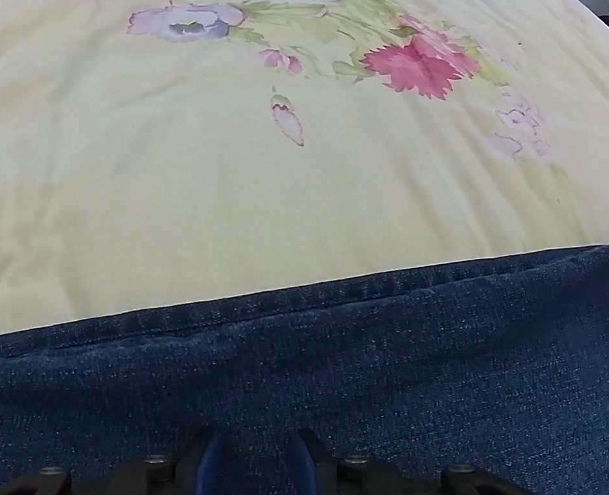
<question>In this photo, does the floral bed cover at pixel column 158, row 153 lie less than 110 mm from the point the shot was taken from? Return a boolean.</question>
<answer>false</answer>
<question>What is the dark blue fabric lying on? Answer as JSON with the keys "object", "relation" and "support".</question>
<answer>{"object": "dark blue fabric", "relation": "on", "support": "pale yellow floral cloth"}</answer>
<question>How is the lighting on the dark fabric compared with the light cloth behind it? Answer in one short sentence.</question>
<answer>The dark fabric looks dim, while the light cloth behind it is much brighter.</answer>
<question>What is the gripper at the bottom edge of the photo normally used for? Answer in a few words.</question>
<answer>Grasping and holding objects</answer>
